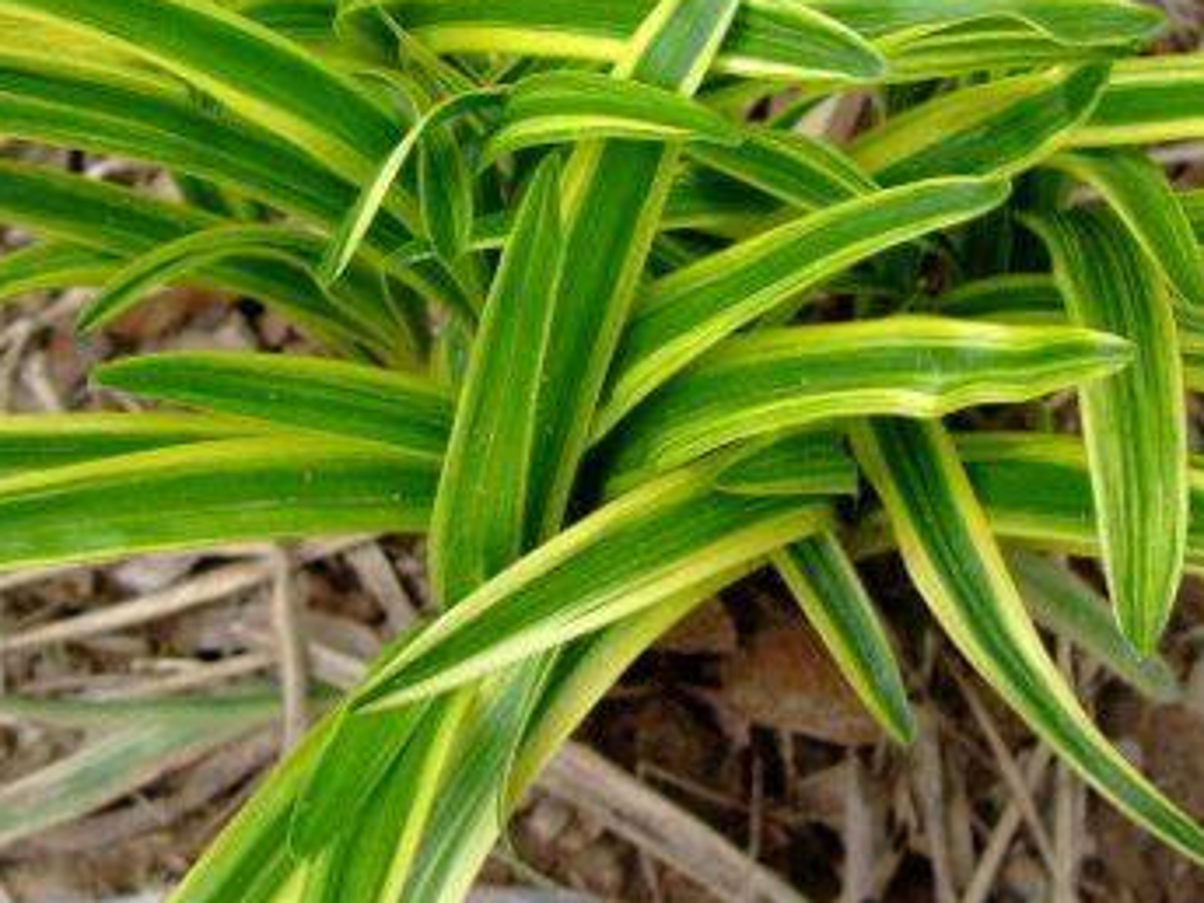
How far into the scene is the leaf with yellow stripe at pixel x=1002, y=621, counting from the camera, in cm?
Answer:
53.8
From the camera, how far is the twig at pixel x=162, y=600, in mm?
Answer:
657
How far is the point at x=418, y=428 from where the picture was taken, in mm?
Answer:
549
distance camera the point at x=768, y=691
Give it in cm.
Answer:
62.7
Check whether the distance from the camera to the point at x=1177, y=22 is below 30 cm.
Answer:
no
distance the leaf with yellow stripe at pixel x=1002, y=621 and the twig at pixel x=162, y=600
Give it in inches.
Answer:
8.5
